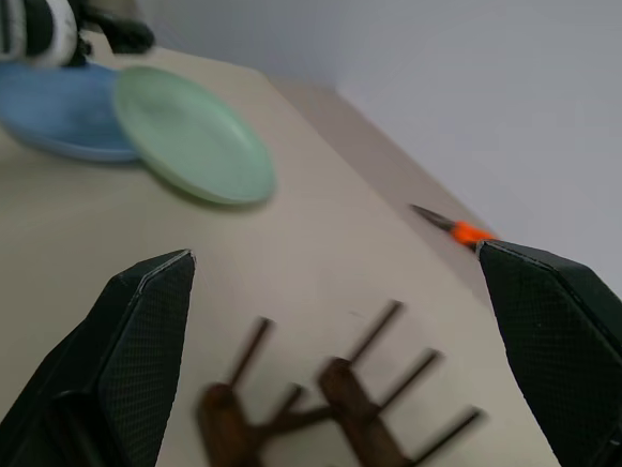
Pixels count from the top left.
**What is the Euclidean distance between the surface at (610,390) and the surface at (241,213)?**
About 387 millimeters apart.

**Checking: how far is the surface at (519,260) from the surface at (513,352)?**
It's about 20 millimeters.

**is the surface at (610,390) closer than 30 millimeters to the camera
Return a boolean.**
False

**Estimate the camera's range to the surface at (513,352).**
Approximately 89 millimeters.

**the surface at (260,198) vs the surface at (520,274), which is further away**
The more distant is the surface at (260,198).

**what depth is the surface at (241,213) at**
430 millimeters or so.

